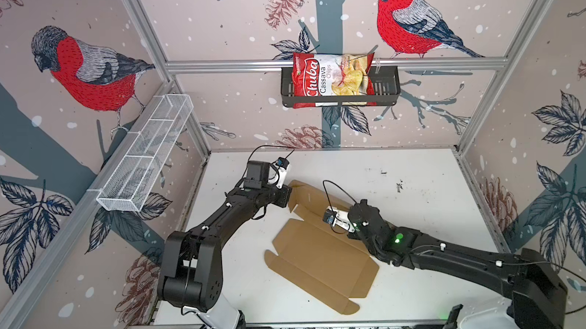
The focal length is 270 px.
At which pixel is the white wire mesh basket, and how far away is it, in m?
(130, 187), 0.710 m
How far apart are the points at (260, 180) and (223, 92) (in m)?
0.52
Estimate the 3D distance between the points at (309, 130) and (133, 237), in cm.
75.8
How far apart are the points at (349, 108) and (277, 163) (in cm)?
46.7
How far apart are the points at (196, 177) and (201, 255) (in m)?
0.83
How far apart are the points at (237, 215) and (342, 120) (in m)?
0.73
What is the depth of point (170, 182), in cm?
101.3
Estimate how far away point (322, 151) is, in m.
1.27
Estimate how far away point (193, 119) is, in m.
1.12
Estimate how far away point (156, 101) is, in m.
0.88
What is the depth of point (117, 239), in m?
0.75
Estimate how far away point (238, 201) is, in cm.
62.5
